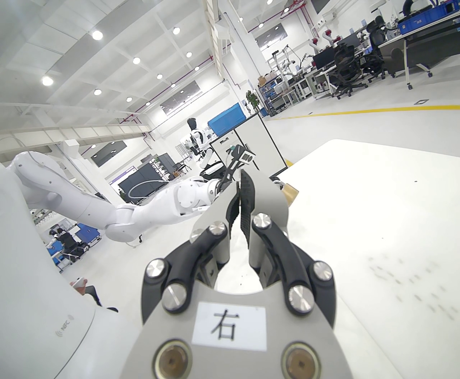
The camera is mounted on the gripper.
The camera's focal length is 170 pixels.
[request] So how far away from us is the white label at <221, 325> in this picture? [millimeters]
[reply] 52 mm
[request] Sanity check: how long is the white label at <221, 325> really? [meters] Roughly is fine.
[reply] 0.02 m
